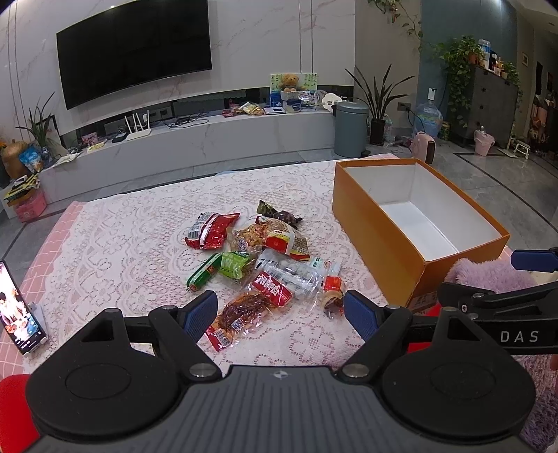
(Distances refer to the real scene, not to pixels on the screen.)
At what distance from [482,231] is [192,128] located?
176.8 cm

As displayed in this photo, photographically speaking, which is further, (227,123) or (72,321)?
(227,123)

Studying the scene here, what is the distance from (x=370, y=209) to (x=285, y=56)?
1.876m

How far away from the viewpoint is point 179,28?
1.295m

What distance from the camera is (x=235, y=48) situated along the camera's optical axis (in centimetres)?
157.0

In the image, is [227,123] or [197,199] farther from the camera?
[227,123]

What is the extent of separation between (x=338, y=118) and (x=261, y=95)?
663mm

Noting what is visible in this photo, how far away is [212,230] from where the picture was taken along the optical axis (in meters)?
0.487

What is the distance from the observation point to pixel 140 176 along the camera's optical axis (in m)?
1.739

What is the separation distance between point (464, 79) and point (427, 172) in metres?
2.463

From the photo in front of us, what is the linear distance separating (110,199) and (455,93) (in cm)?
298.7

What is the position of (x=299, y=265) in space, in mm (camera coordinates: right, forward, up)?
(28, 408, -52)

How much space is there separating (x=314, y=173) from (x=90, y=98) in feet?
6.220

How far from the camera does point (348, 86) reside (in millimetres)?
1949

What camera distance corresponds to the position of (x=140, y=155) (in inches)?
64.80

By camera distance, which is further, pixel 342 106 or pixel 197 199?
pixel 342 106

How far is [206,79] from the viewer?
5.496 ft

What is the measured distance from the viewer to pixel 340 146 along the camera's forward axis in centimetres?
184.7

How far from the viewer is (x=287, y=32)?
1.570m

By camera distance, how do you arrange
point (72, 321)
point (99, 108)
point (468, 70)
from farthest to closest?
point (468, 70) > point (99, 108) > point (72, 321)

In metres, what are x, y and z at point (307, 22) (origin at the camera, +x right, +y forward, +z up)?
(0.205, 1.538, 1.646)

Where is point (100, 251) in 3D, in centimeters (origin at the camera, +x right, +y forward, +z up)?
(-40.5, 48.2, -4.1)

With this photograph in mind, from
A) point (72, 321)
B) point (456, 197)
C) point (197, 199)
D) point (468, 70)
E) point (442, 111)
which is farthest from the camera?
point (442, 111)
